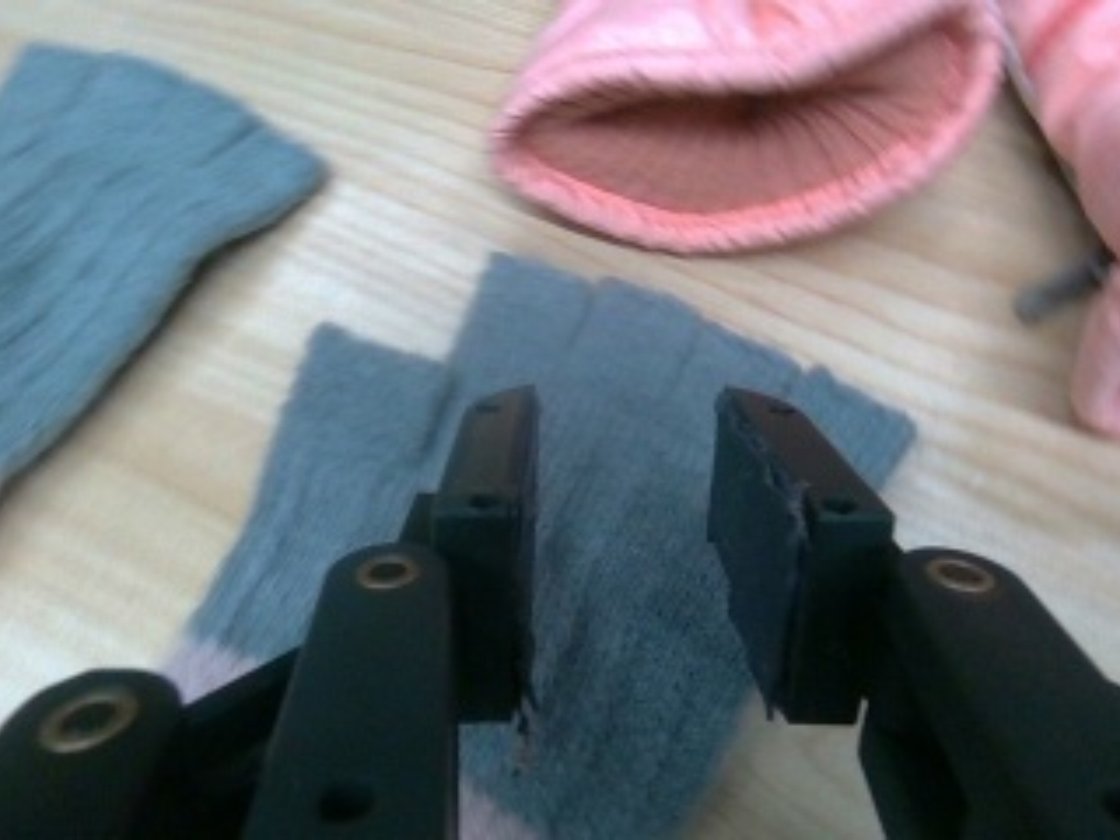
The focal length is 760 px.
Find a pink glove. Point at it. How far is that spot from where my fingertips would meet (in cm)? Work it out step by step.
Where the fingertips would meet: at (612, 463), depth ≈ 11.2 cm
Pink glove: at (719, 124), depth ≈ 15.8 cm
Ahead = object depth - fingertip depth = 15.8 - 11.2 = 4.6 cm
Right of the fingertips ≈ 2.6 cm
Down from the fingertips ≈ -6.8 cm
Total distance = sqrt(ahead^2 + right^2 + down^2) = sqrt(4.6^2 + 2.6^2 + (-6.8)^2) = 8.6 cm
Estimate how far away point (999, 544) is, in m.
0.15
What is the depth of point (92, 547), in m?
0.15
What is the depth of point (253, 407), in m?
0.16
